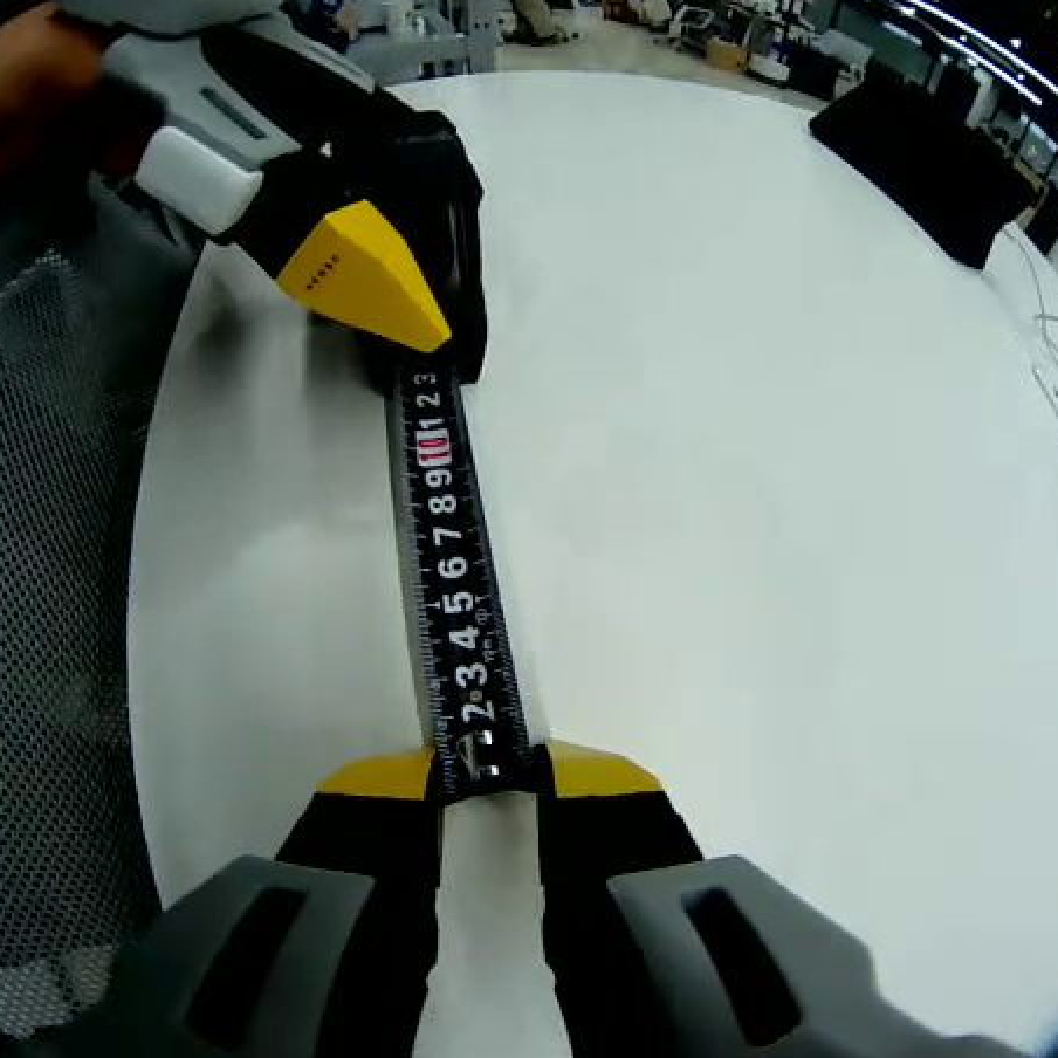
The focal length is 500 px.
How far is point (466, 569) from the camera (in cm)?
13.6
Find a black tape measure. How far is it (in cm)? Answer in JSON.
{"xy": [459, 635], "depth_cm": 12.8}
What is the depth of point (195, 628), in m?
0.146
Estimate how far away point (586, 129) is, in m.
0.281
